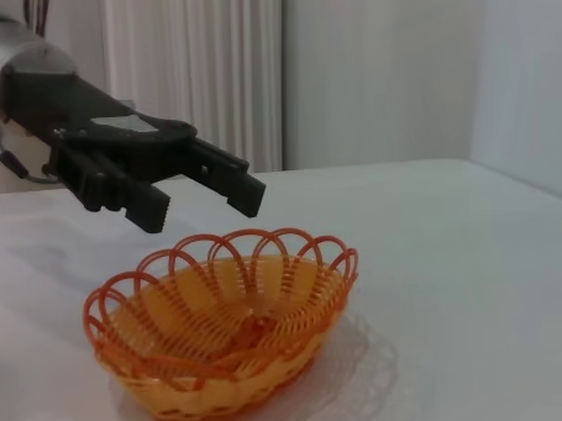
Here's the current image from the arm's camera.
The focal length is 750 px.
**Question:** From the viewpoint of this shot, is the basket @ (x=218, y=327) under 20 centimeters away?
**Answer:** no

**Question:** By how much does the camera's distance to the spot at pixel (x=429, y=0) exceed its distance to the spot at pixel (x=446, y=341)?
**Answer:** approximately 74.5 centimeters

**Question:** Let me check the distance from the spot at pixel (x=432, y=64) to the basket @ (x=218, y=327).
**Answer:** approximately 85.3 centimeters

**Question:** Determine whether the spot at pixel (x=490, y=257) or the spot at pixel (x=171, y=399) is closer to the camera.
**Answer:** the spot at pixel (x=171, y=399)

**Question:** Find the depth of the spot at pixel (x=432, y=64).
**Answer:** approximately 115.8 centimeters

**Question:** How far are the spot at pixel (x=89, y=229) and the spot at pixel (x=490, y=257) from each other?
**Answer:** approximately 31.1 centimeters

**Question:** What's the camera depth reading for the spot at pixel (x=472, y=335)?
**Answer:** approximately 41.7 centimeters

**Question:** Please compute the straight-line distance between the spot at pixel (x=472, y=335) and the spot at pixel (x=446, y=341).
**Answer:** approximately 1.7 centimeters

